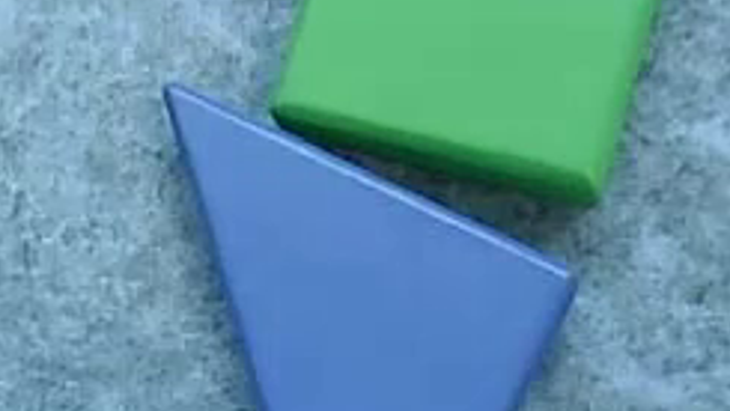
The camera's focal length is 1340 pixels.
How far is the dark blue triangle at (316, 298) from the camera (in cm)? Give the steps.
Actual size ≈ 2.5 cm
Edges: (259, 407), (379, 181)
Size in pixels = √((379 − 259)² + (407 − 181)²) = 256 px
Distance = focal length × actual size / size in pixels = 1340 × 2.5 / 256 = 13.1 cm
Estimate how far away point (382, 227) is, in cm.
13.1
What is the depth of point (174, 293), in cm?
14.2
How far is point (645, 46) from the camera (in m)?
0.13
